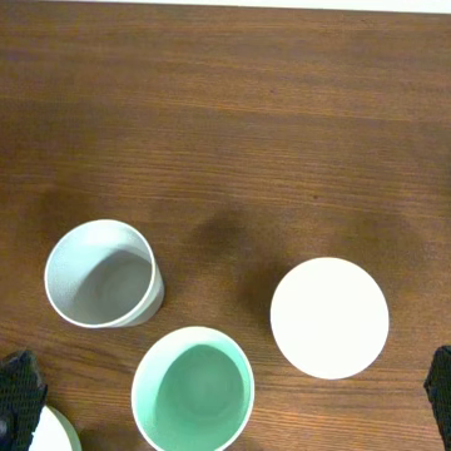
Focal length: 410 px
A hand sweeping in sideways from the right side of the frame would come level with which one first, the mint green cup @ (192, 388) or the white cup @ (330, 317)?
The white cup
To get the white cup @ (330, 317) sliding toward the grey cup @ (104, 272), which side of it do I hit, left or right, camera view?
Right
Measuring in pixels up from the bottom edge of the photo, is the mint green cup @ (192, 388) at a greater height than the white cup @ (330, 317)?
No
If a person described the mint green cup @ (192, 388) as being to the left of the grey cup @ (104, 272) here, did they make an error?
Yes
